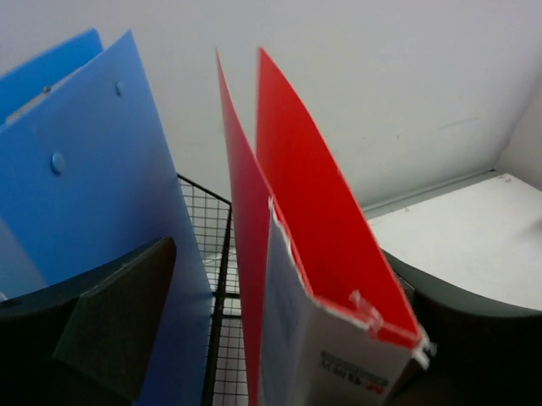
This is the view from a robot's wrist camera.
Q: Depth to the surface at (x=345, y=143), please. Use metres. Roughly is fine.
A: Looks like 0.61 metres.
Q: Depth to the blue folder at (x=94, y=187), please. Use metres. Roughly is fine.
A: Looks like 0.14 metres.
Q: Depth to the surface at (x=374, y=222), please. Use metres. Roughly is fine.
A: Looks like 0.66 metres.
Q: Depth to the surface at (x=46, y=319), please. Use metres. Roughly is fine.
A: Looks like 0.07 metres.
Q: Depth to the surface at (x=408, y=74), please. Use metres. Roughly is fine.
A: Looks like 0.59 metres.
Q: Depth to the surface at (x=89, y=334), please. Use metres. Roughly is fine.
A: Looks like 0.08 metres.
